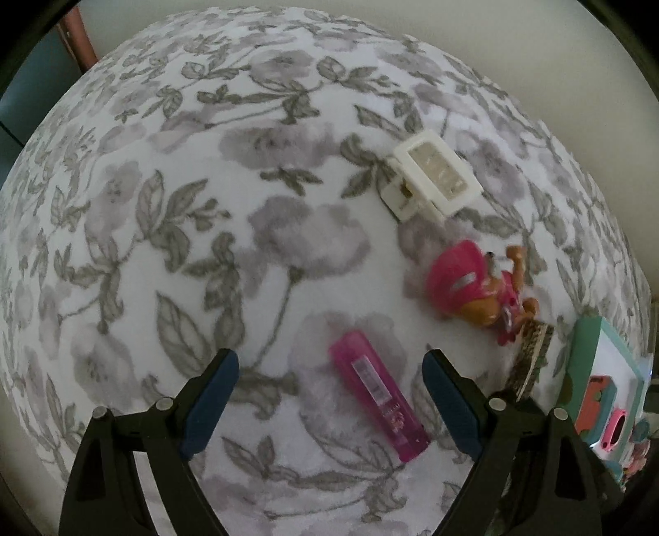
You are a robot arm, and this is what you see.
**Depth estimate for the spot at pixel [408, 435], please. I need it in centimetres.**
11.1 centimetres

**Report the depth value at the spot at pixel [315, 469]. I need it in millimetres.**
113 millimetres

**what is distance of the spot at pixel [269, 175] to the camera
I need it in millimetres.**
140 millimetres

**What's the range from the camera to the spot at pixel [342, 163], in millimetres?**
148 millimetres

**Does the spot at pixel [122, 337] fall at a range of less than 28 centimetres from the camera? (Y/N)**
Y

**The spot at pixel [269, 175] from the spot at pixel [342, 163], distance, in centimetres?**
4.7 centimetres

